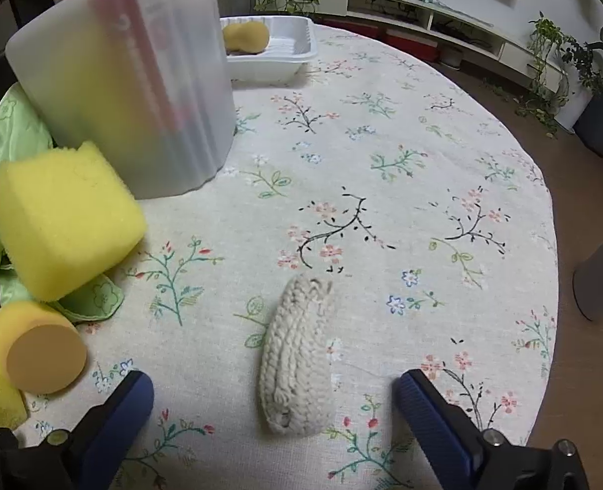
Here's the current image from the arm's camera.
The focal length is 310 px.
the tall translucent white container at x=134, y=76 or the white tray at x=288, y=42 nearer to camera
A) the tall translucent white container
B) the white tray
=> A
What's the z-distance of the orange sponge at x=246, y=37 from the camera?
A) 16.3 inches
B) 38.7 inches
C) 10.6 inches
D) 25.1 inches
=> C
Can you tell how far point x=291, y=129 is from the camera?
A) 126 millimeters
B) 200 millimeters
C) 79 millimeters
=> B
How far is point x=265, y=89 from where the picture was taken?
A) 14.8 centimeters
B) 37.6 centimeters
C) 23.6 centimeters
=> C
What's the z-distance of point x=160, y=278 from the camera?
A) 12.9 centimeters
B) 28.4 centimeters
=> A
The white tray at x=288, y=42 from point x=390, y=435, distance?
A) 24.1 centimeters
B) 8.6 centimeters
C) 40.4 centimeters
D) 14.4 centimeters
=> C
